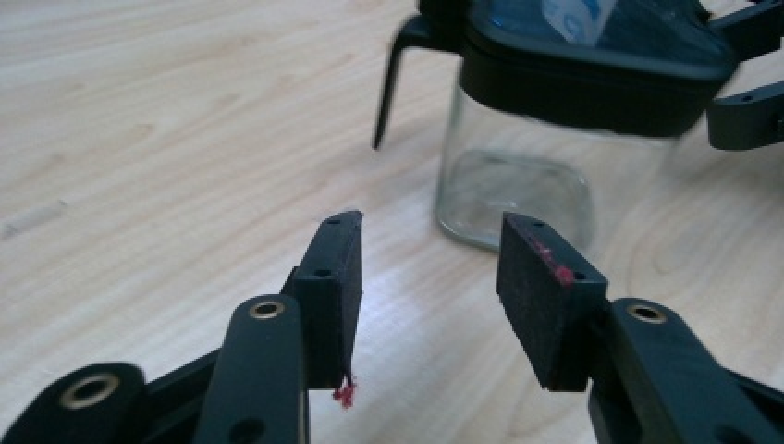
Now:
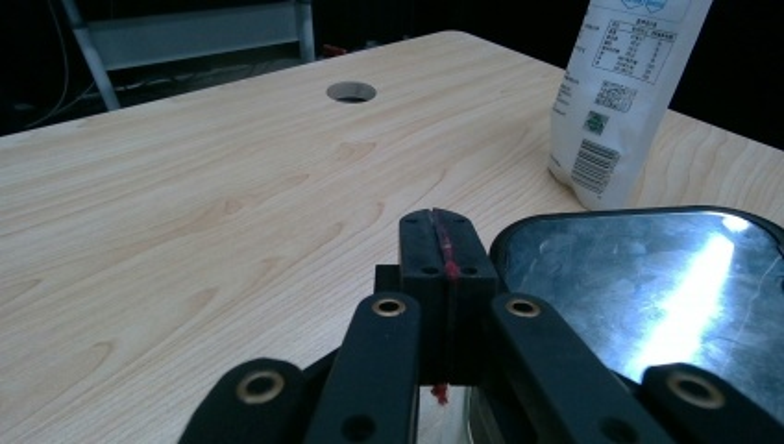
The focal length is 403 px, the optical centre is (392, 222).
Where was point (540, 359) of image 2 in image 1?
on the gripper
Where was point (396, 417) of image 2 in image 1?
on the gripper
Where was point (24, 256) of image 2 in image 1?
[65, 70]
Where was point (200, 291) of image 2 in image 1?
[224, 95]
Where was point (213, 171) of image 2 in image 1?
[228, 16]
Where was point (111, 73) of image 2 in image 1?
out of view
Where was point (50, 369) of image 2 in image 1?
[102, 139]
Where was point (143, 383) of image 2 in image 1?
[181, 150]
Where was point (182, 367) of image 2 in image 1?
[213, 141]
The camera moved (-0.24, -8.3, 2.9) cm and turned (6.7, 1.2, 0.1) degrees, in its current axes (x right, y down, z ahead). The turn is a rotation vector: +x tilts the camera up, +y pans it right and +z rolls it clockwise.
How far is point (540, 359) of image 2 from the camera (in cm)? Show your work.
In image 1: it moves with the camera, so can't triangulate
Depth by eye: about 5.8 cm
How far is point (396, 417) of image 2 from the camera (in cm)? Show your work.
In image 1: it moves with the camera, so can't triangulate
Depth by eye: about 4.8 cm
